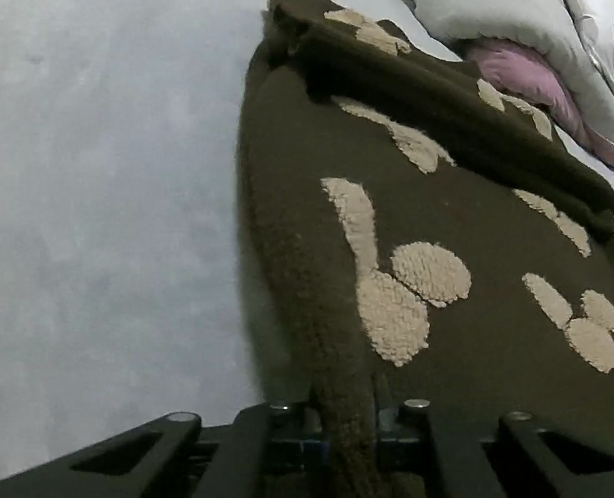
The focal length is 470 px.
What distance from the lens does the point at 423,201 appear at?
0.238 metres

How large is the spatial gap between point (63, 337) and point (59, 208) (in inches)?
2.15

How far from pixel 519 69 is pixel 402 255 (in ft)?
2.047

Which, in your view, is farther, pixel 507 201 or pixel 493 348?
pixel 507 201

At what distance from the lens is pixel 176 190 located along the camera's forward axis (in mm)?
193

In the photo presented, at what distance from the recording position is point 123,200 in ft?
0.576

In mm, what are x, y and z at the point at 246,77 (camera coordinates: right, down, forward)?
(-40, -110, 286)

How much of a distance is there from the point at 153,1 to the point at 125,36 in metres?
0.082

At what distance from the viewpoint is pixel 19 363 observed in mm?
114

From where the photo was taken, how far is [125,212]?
0.172m

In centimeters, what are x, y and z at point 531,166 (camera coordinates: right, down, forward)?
(17.2, -6.6, 33.0)

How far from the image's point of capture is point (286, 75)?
10.29 inches

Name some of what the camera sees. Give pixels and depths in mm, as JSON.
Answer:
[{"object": "grey bed", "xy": [47, 123], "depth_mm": 183}, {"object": "brown sweater", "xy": [424, 230], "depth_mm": 220}]

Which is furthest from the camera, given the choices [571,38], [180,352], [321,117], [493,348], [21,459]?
[571,38]

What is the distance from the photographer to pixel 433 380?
160mm

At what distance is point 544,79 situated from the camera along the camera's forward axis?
66.4 centimetres

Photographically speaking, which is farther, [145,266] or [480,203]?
[480,203]

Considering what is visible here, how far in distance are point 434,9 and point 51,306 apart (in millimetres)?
797
